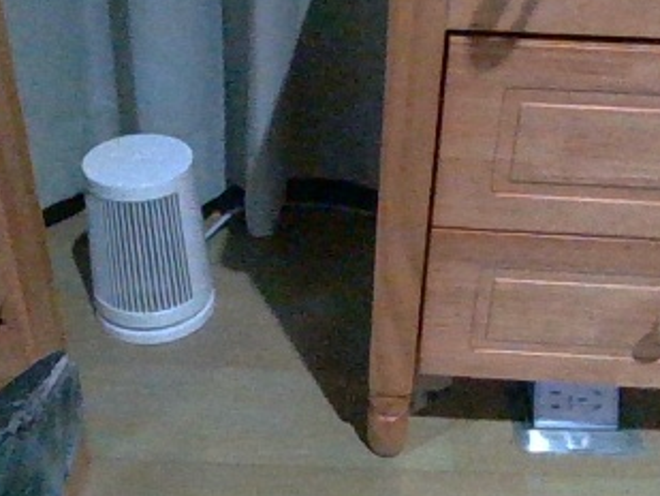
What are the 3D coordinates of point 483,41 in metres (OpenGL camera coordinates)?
(0.097, 0.131, -0.534)

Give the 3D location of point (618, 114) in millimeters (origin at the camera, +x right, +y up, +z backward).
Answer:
(189, 88, -552)

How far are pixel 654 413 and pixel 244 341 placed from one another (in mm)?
402

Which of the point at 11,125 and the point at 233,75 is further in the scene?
the point at 233,75

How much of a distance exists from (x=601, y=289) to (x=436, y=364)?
149 mm

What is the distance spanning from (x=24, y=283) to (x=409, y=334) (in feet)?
0.955

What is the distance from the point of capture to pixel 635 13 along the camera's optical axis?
51.5cm

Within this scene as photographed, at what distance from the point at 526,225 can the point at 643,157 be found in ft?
0.308

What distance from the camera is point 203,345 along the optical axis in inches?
34.44

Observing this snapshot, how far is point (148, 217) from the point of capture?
32.71 inches

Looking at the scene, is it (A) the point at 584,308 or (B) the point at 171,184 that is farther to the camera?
(B) the point at 171,184

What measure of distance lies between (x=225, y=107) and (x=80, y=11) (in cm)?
17.9

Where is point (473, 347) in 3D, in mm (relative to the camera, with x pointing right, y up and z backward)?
(116, -80, -697)

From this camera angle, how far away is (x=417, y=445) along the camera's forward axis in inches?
30.09

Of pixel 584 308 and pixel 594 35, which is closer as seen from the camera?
pixel 594 35

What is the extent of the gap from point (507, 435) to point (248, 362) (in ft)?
0.851

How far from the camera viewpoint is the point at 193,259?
0.885 metres

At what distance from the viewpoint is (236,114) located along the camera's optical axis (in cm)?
94.2

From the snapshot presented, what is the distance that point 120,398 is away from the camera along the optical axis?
817 mm

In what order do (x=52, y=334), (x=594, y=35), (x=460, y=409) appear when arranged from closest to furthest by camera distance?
(x=594, y=35), (x=52, y=334), (x=460, y=409)

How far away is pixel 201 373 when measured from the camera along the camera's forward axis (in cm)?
84.4

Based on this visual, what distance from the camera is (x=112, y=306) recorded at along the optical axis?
886 millimetres

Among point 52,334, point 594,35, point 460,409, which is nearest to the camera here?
point 594,35
